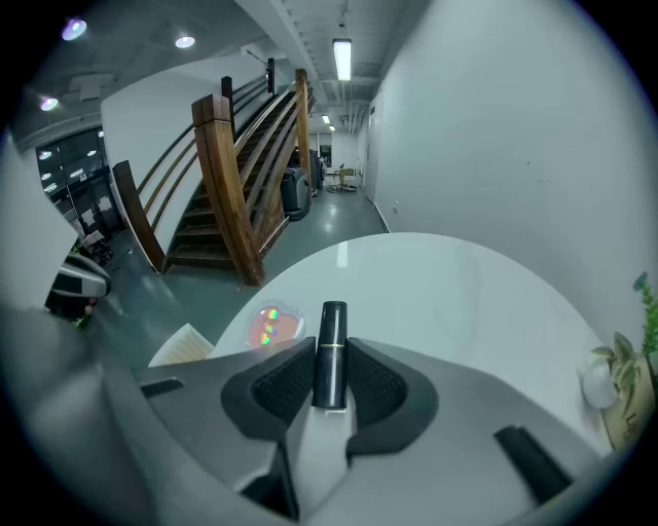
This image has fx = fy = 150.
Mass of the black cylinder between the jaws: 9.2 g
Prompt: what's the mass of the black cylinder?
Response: 9.2 g

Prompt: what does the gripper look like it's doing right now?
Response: grasping a small black tube at the table

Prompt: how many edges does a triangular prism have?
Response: 9

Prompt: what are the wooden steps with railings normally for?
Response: walking up or down between floors

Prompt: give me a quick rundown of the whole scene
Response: A gripper is at a round white table, with a small black cylinder between its jaws and a pink compact-like item nearby. Behind it there's a wooden staircase, a plain white wall and a hallway with a grey-green floor. Some greenery sits at the right edge of the table.

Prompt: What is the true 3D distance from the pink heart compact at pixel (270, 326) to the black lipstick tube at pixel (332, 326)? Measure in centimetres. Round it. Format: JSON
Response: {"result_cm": 6}

